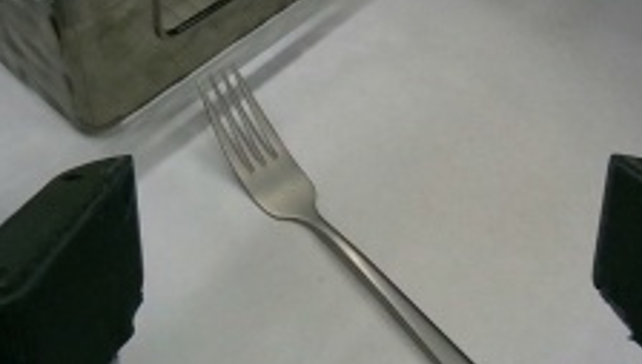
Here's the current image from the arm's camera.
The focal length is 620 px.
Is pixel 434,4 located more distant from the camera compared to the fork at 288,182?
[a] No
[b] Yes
b
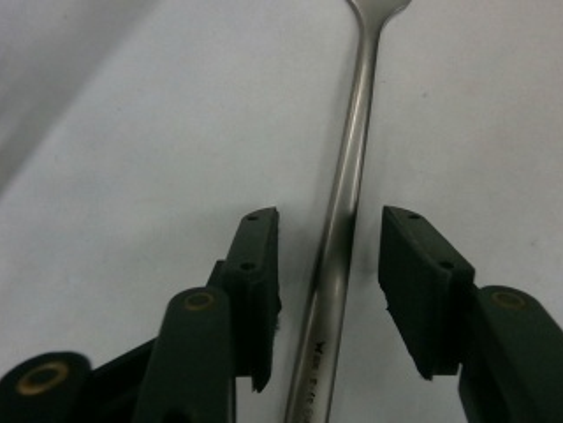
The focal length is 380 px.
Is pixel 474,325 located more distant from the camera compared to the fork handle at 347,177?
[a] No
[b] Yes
a
